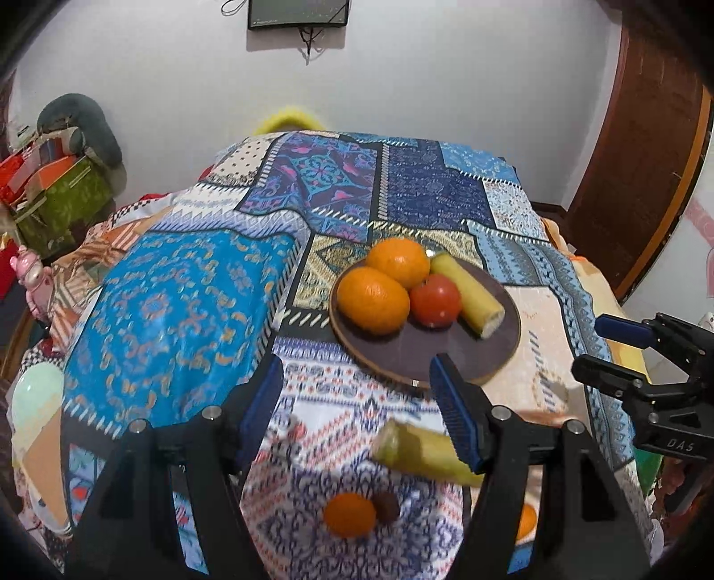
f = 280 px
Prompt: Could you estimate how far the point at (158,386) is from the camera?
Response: 16.9 cm

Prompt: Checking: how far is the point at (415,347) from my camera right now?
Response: 24.0 cm

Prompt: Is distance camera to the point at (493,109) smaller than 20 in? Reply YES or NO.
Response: NO

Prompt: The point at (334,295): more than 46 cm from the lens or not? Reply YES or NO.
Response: NO

